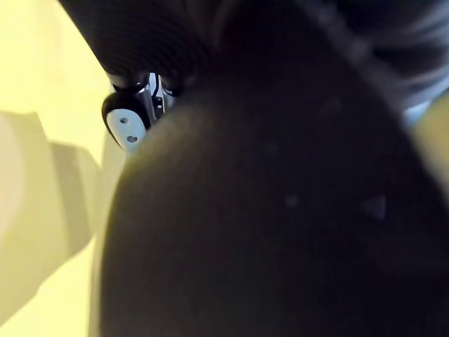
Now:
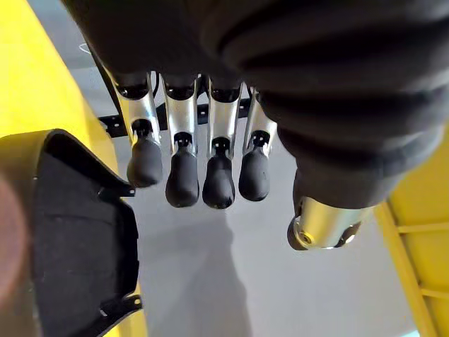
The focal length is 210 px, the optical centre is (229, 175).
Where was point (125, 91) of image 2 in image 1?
on the gripper
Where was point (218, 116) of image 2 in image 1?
moved
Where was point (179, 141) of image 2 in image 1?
moved
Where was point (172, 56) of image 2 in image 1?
on the gripper
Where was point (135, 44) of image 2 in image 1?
on the gripper
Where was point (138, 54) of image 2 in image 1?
on the gripper
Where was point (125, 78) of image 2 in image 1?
on the gripper
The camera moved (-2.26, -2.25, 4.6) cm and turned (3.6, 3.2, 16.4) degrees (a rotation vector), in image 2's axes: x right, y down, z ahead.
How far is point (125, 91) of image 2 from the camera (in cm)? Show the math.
In image 1: it moves with the camera, so can't triangulate
Depth ≈ 10.9 cm
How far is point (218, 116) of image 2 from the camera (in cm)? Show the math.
In image 1: it moved, so can't triangulate
Depth ≈ 12.7 cm
